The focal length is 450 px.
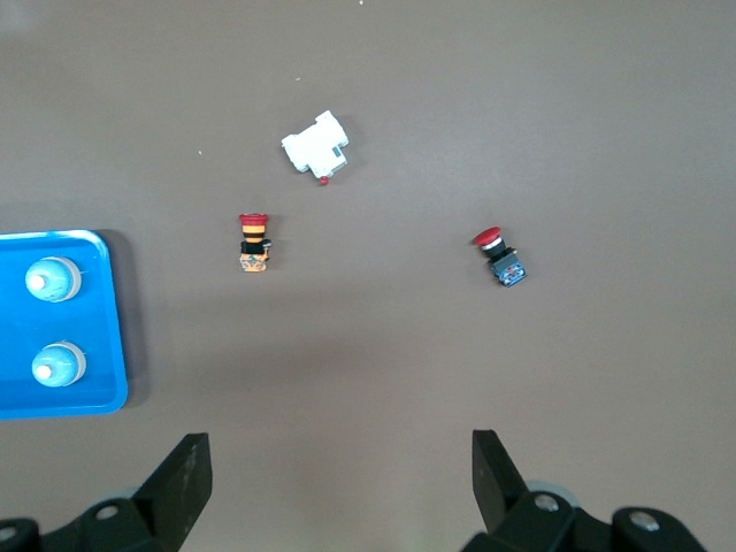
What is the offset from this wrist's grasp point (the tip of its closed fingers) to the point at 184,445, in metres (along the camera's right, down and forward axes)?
(-0.047, -0.007, -0.026)

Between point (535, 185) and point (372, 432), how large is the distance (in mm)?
421

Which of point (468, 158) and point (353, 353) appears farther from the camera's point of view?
point (353, 353)

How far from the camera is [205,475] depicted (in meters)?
0.146

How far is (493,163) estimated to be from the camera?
601mm

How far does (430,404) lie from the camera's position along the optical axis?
648mm

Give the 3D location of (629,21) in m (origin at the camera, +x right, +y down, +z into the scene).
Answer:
(0.337, -0.334, 0.574)

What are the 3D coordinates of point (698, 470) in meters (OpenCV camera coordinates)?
(0.484, 0.285, 0.650)

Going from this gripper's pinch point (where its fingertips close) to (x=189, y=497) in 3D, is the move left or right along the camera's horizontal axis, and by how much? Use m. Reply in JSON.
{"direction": "left", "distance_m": 0.043}

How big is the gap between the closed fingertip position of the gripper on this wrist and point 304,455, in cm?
54.7

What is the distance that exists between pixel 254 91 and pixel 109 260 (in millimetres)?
304

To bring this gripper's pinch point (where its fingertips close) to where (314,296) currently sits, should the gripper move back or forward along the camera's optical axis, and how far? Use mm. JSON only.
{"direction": "forward", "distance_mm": 467}

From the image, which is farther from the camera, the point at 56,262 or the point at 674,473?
the point at 674,473

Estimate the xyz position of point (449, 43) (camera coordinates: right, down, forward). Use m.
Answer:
(0.104, -0.310, 0.584)

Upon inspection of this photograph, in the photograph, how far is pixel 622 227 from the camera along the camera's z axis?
60.7 cm

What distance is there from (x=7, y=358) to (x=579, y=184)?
0.858 metres

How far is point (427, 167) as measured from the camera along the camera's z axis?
1.984ft

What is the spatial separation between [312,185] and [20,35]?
0.440m

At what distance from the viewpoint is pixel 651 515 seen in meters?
0.095

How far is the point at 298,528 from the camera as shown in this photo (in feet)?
2.226

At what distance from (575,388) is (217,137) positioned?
61.6cm

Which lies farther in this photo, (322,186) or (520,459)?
(520,459)

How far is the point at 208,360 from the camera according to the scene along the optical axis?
648 millimetres

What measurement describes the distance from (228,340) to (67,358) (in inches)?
8.79

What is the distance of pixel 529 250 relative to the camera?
61.5cm
